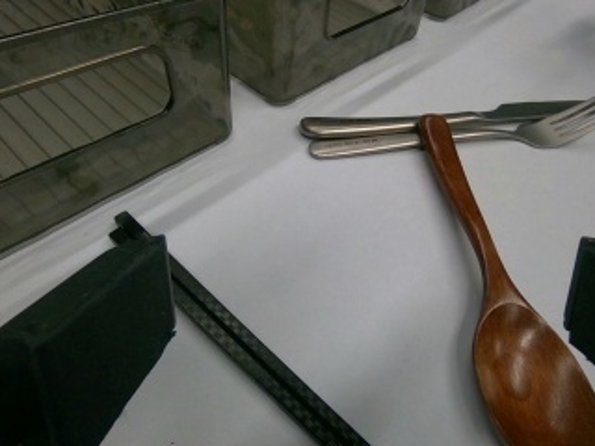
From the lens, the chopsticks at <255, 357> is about 5.8 in away.
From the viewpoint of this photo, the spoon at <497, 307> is 5.9 in away.
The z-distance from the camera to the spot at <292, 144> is 8.7 in.
